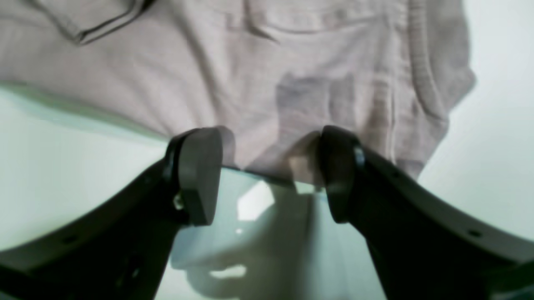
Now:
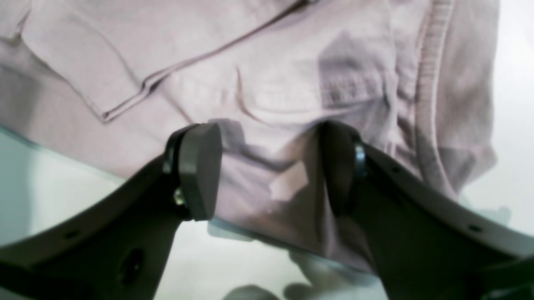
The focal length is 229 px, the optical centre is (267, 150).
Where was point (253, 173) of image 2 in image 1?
hidden
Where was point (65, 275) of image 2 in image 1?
on the gripper
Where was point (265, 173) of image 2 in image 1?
hidden
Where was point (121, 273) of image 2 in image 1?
on the gripper
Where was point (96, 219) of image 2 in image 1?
on the gripper
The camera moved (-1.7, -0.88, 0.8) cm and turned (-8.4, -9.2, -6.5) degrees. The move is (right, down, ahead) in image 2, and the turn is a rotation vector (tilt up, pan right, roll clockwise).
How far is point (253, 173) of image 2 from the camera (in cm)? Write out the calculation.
Same point in image 1: hidden, so can't triangulate
Depth by eye ≈ 12.2 cm
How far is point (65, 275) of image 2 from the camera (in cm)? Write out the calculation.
Same point in image 1: it moves with the camera, so can't triangulate
Depth by eye ≈ 4.6 cm
